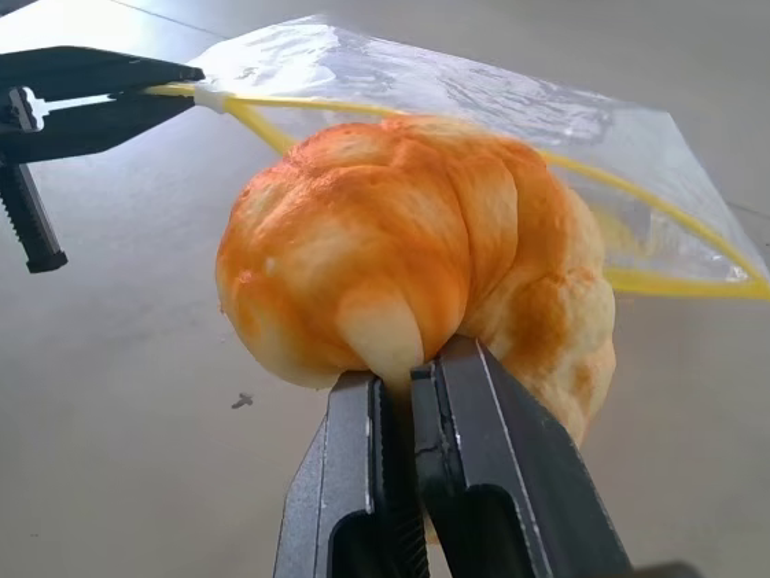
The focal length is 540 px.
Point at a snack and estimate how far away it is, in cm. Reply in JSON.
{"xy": [405, 261], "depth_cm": 8.1}
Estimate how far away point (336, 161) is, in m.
0.10
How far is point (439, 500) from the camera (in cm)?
6.4
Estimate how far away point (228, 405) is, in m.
0.23
